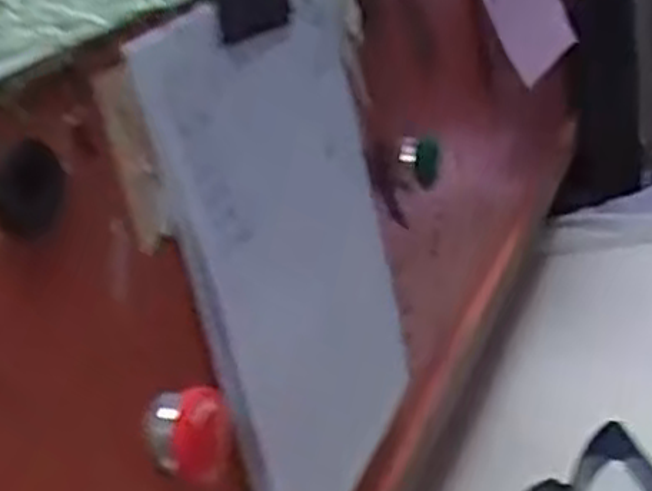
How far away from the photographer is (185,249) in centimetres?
44.2

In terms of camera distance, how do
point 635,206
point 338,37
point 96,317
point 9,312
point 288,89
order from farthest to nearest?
1. point 635,206
2. point 338,37
3. point 288,89
4. point 96,317
5. point 9,312

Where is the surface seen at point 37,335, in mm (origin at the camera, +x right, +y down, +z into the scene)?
(-100, 31, 364)

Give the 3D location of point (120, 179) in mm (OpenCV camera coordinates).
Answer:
(-80, -26, 409)

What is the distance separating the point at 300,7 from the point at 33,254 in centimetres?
24.2

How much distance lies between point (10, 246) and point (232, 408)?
0.481 ft

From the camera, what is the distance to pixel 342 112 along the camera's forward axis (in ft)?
1.944

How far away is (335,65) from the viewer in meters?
0.593

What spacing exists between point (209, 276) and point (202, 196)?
0.114ft

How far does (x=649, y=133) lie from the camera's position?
1.229 meters

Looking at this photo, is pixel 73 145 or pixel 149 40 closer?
pixel 73 145

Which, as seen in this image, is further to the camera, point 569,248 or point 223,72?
point 569,248

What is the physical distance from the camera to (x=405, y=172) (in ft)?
2.265

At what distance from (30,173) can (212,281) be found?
0.111 m

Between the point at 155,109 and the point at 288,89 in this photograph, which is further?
the point at 288,89

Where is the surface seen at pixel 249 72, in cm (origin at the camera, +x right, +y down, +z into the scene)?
(-3.6, -8.2, 49.5)

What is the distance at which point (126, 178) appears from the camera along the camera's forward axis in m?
0.415

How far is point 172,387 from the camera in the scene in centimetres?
43.1

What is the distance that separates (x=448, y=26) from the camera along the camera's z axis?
81.5 centimetres

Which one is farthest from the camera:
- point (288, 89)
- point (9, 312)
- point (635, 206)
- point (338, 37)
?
point (635, 206)

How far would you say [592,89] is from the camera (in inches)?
44.27

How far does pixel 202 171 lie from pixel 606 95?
2.581ft

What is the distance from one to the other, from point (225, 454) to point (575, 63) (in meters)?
0.725
